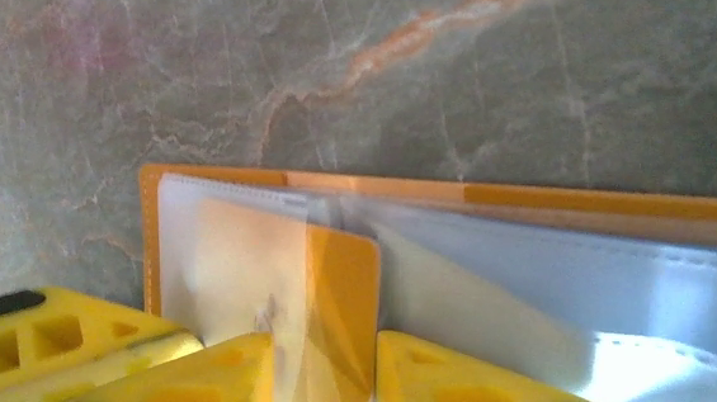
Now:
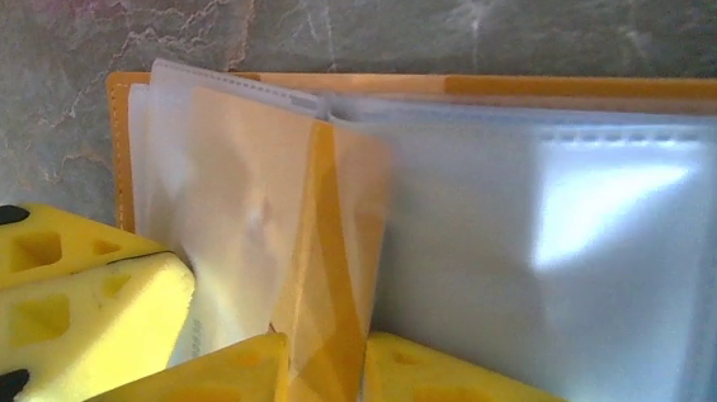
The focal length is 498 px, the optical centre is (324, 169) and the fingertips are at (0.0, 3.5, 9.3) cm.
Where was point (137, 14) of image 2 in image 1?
[162, 122]
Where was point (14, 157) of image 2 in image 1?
[34, 231]
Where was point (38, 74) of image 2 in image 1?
[64, 158]
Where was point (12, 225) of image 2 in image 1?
[30, 310]
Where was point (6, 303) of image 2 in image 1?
[36, 394]
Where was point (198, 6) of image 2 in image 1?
[218, 124]
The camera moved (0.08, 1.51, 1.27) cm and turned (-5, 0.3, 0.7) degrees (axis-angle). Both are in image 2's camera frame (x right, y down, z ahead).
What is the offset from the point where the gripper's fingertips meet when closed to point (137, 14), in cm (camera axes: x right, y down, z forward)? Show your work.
In image 1: (162, 122)
Lens distortion: small
Corrected for the turn = (162, 122) rotated by (5, -0.3, -0.7) degrees = (156, 80)
Disparity in y = 80 - 14 = 66 px
Pixels from centre = 80 - 169 = -89 px
Depth = (focal length · move down - pixels from centre · move ahead) / disparity = (498 · 1.51 - (-89) · 1.27) / 66 = (751.98 - (-113.03)) / 66 = 865.01 / 66 = 13.1 cm
Right of the camera = (x - centre x) · depth / focal length = (137 - 324) · 13.1 / 498 = -4.9 cm
Down from the camera = (y - centre y) · depth / focal length = (14 - 169) · 13.1 / 498 = -4.1 cm
From the fingertips = (right, down, depth) - fingertips = (-4.9, -4.1, 13.1) - (0.0, 3.5, 9.3) = (-4.9, -7.6, 3.8) cm
Would the fingertips close on that exact spot? no
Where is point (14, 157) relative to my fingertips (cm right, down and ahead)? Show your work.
In image 1: (34, 231)
Lens distortion: small
Corrected for the turn = (34, 231) rotated by (5, -0.3, -0.7) degrees = (33, 191)
Disparity in y = 191 - 157 = 34 px
Pixels from centre = 191 - 169 = 22 px
Depth = (focal length · move down - pixels from centre · move ahead) / disparity = (498 · 1.51 - 22 · 1.27) / 34 = (751.98 - 27.94) / 34 = 724.04 / 34 = 21.3 cm
Right of the camera = (x - centre x) · depth / focal length = (14 - 324) · 21.3 / 498 = -13.3 cm
Down from the camera = (y - centre y) · depth / focal length = (157 - 169) · 21.3 / 498 = -0.5 cm
From the fingertips = (right, down, depth) - fingertips = (-13.3, -0.5, 21.3) - (0.0, 3.5, 9.3) = (-13.3, -4.0, 12.0) cm
Would the fingertips close on that exact spot? no
